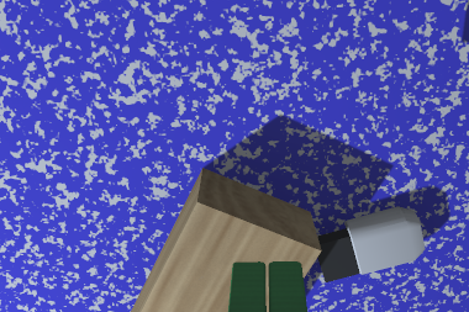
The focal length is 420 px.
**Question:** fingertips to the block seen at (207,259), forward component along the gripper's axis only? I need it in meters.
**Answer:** roughly 0.040 m

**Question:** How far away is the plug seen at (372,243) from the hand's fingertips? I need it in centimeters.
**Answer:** roughly 8.2 cm

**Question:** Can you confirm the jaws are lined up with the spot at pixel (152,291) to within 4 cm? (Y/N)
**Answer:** N

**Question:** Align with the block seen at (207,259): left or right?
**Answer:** left

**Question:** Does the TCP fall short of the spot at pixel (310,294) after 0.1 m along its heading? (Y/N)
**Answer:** N

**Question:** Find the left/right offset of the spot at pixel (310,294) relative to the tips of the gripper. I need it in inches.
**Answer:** 0.9 in to the right

